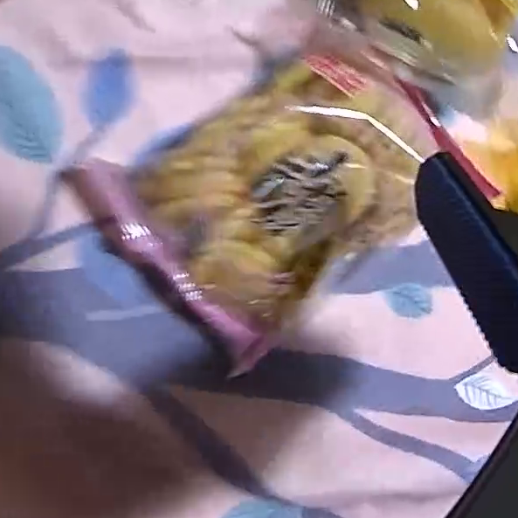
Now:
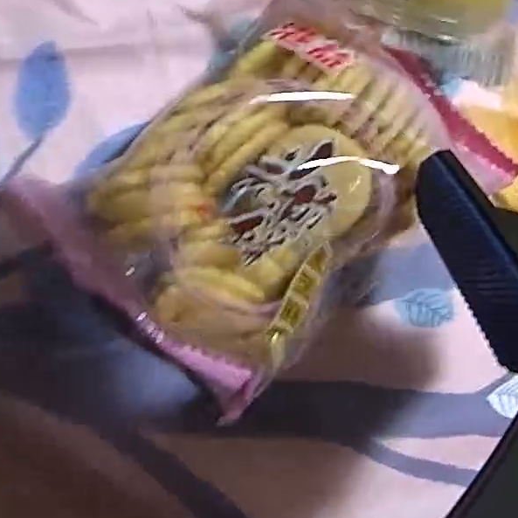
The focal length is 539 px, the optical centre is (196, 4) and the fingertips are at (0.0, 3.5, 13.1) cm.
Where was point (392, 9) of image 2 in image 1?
[405, 49]
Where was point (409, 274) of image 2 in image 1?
[397, 269]
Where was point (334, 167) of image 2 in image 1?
[346, 171]
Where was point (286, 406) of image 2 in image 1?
[285, 371]
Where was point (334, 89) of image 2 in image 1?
[353, 108]
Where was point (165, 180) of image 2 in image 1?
[210, 168]
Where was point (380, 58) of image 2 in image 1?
[392, 88]
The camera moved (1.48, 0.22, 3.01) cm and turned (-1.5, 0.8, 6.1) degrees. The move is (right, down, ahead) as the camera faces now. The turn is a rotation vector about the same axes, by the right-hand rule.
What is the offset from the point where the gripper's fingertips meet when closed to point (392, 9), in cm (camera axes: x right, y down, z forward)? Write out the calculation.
Same point in image 1: (405, 49)
Lens distortion: too large to triangulate
Depth by eye ≈ 12.7 cm
Right of the camera ≈ 4.9 cm
Down from the camera ≈ 0.1 cm
From the fingertips = (right, down, depth) - fingertips = (4.9, 0.1, 12.7) - (0.0, 3.5, 13.1) = (4.9, -3.4, -0.4) cm
If I closed now, would that point be between the fingertips? no
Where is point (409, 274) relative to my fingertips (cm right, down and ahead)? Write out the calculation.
Same point in image 1: (397, 269)
Lens distortion: large, but it mostly cancels out here
Without the rotation = (397, 269) rotated by (1.5, -0.8, -6.1) degrees = (412, 228)
Parallax in y = 228 - 274 = -46 px
Pixels from centre = 228 - 4 = 224 px
Depth = (focal length · move down - pixels from centre · move ahead) / parallax = (539 · 0.22 - 224 · 3.01) / (-46) = (118.58 - 674.24) / (-46) = -555.66 / (-46) = 12.1 cm
Right of the camera ≈ 5.6 cm
Down from the camera ≈ 7.1 cm
From the fingertips = (right, down, depth) - fingertips = (5.6, 7.1, 12.1) - (0.0, 3.5, 13.1) = (5.6, 3.6, -1.0) cm
If I closed now, would that point be between the fingertips? no
